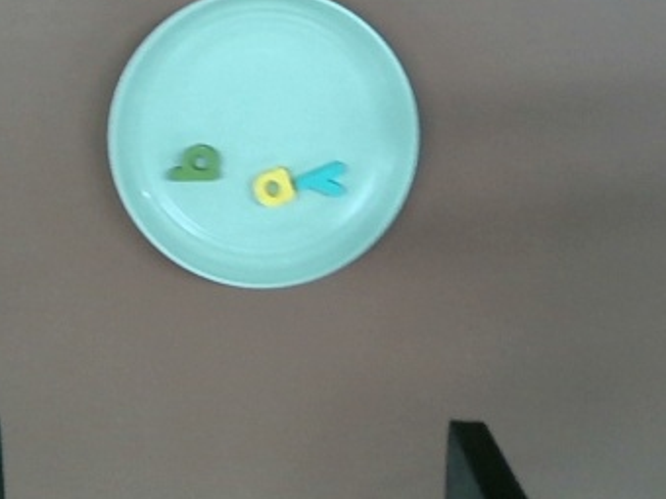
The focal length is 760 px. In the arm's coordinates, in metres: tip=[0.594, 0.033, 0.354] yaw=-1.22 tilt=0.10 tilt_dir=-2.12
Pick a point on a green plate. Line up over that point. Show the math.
Green plate: at (239, 71)
Spot straight below the gripper: (226, 149)
Gap right in the image ≈ 0.010 m
Gap up in the image ≈ 0.052 m
Image right, in the arm's axes = (cos(yaw), sin(yaw)) = (cos(-1.22), sin(-1.22)) = (0.344, -0.939)
Image up, in the arm's axes = (-sin(yaw), cos(yaw)) = (0.939, 0.344)
Move = gap right × image right + gap up × image up = 0.010 × (0.344, -0.939) + 0.052 × (0.939, 0.344) = (0.052, 0.008) m
Goal = tip + move = (0.594, 0.033) + (0.052, 0.008) = (0.646, 0.041) m
Length of the move = √(0.052² + 0.008²) = 0.053 m
Lined up to begin with (within 0.02 m)? 0.053 ≥ 0.02, so no
